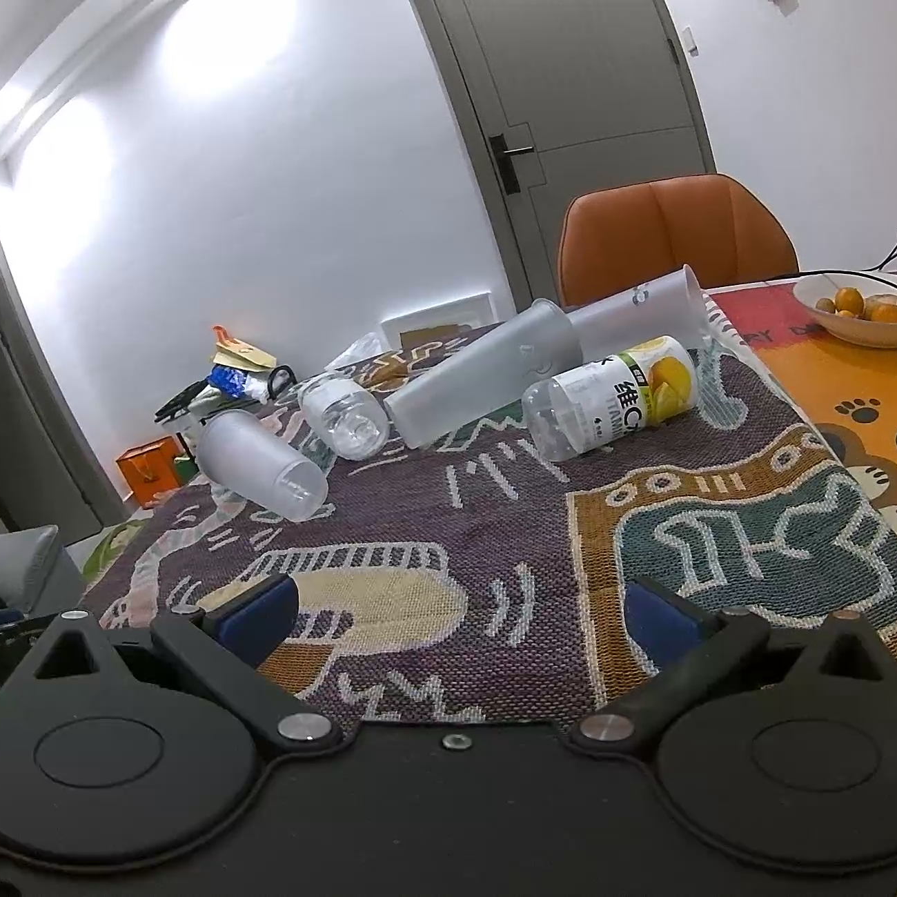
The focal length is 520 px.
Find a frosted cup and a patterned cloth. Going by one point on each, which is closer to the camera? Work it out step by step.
Frosted cup: pixel (532, 347), depth ≈ 46.7 cm
Patterned cloth: pixel (459, 571), depth ≈ 31.3 cm
Compare the depths: 31.3 < 46.7
Closer to the camera: patterned cloth
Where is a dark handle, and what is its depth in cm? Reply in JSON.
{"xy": [497, 141], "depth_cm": 159.2}
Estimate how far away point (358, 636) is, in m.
0.293
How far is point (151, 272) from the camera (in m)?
1.984
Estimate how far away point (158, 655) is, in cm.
7.6
